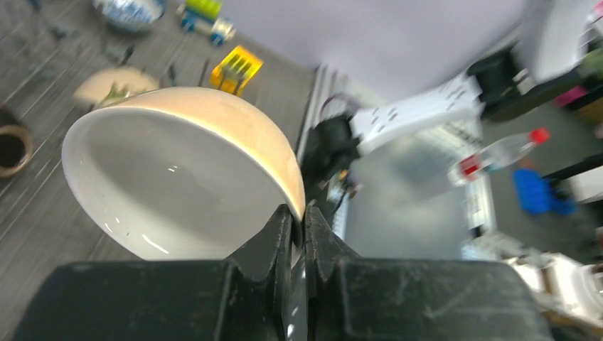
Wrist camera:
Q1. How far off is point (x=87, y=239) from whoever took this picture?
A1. Roughly 41.3 cm.

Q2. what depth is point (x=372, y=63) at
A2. Roughly 76.5 cm.

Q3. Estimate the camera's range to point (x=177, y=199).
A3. Roughly 19.1 cm.

